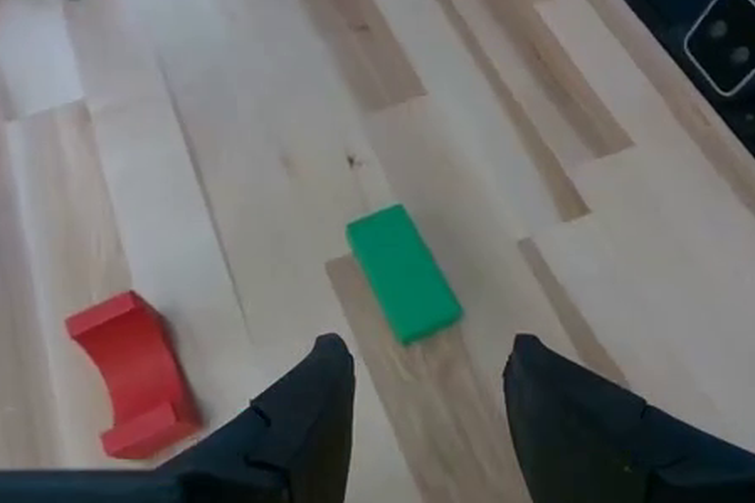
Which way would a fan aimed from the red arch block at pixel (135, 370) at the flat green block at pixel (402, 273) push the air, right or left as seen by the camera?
Right
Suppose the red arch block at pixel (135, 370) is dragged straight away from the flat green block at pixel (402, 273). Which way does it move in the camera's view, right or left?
Left
